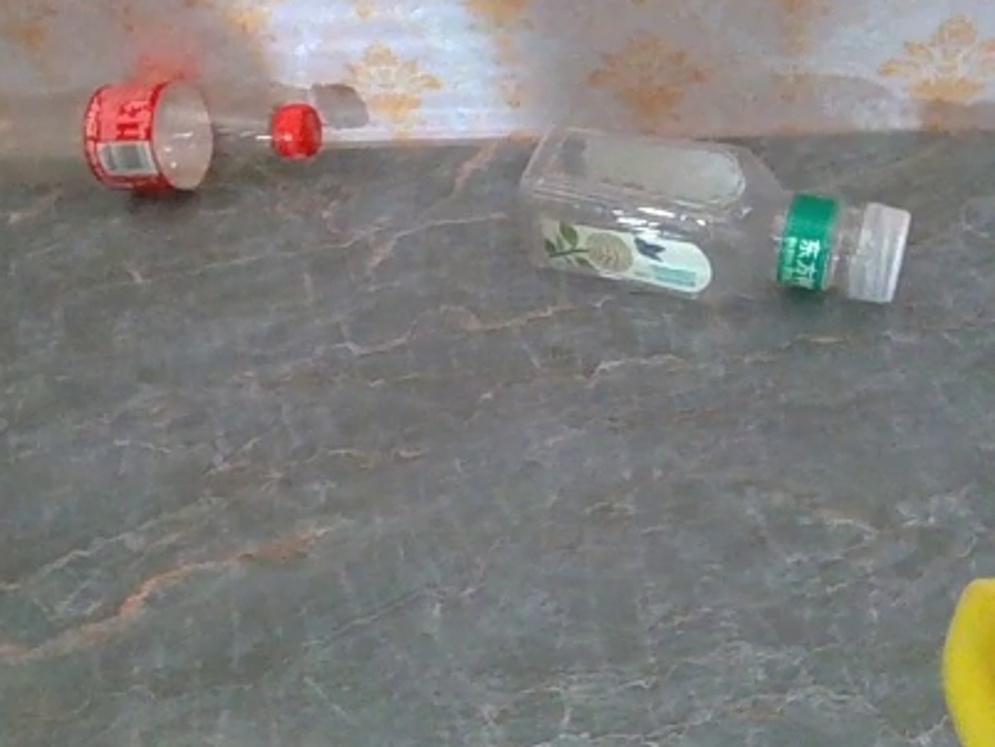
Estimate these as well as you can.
the bottle at column 662, row 213 width, estimated:
6.8 cm
the bottle at column 662, row 213 longest visible dimension:
15.8 cm
lens-to-bottle at column 662, row 213 distance:
40.7 cm
